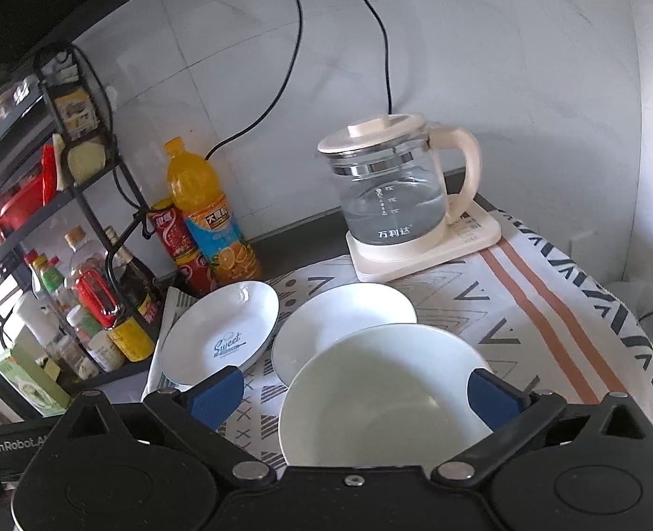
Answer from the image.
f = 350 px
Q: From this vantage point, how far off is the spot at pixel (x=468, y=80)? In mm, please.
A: roughly 518 millimeters
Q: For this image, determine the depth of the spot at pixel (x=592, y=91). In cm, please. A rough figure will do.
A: roughly 52 centimeters
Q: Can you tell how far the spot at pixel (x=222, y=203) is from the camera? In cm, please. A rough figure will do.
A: roughly 53 centimeters
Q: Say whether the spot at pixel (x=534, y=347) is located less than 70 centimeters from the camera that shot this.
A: yes
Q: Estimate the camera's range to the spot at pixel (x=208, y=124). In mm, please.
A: roughly 524 millimeters
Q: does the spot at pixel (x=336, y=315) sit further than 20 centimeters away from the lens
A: yes
